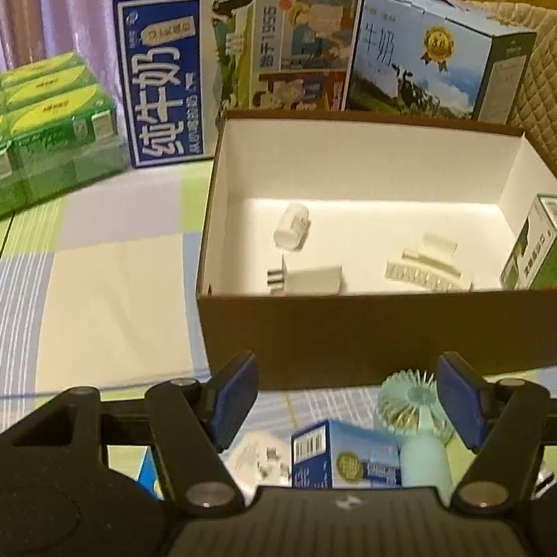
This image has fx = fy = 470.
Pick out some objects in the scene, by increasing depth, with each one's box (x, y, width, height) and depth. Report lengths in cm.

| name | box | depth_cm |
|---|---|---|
| blue small box | [291, 419, 110, 69] | 26.0 |
| light green brush | [377, 370, 76, 134] | 31.8 |
| beige plastic hair clip | [385, 233, 87, 59] | 44.6 |
| white plastic bottle | [273, 203, 36, 48] | 46.5 |

